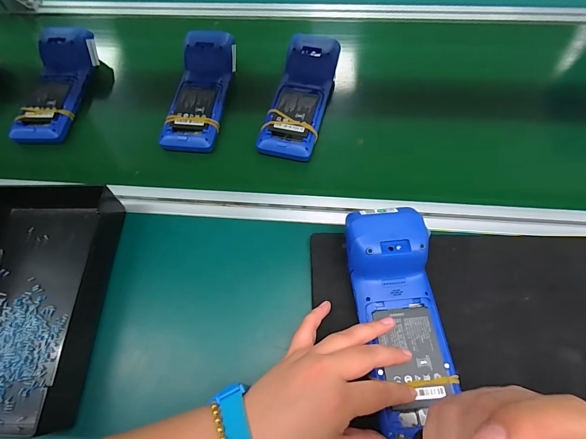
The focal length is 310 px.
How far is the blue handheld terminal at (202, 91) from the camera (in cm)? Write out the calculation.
Opposite edges: (216, 31), (185, 151)
True span: about 19.6 cm
Span in the image = sqrt((216 - 185)^2 + (151 - 31)^2) = 124 px
Distance = focal length * true span / span in the image = 310 * 19.6 / 124 = 49.0 cm
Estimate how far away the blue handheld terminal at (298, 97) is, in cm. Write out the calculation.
Opposite edges: (320, 36), (280, 158)
True span: about 19.5 cm
Span in the image = sqrt((320 - 280)^2 + (158 - 36)^2) = 128 px
Distance = focal length * true span / span in the image = 310 * 19.5 / 128 = 47.2 cm
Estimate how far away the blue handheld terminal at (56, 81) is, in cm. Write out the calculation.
Opposite edges: (77, 27), (39, 143)
True span: about 19.9 cm
Span in the image = sqrt((77 - 39)^2 + (143 - 27)^2) = 122 px
Distance = focal length * true span / span in the image = 310 * 19.9 / 122 = 50.6 cm
